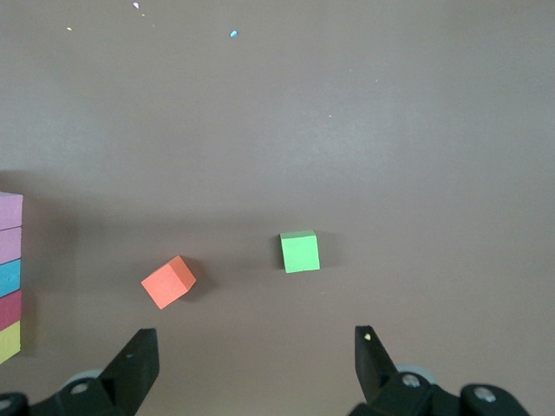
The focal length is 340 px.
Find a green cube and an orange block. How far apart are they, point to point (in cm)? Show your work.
Green cube: at (299, 244), depth ≈ 56.3 cm
Orange block: at (172, 281), depth ≈ 57.9 cm
Gap in the image plane ≈ 22.9 cm
Depth gap = 57.9 - 56.3 = 1.6 cm
Straight-line distance = √(gap in the image plane² + depth gap²) = √(22.9² + 1.6²) = 23.0 cm
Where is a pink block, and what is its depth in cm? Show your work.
Location: (10, 237)
Edges: (10, 229), (10, 260)
Apparent span = 260 - 229 = 31 px
Physical span ≈ 5.8 cm
Distance from the camera = focal length · physical span / apparent span = 340 · 5.8 / 31 = 63.6 cm
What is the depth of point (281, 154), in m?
0.605
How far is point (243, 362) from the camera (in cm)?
65.1
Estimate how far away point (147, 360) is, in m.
0.138
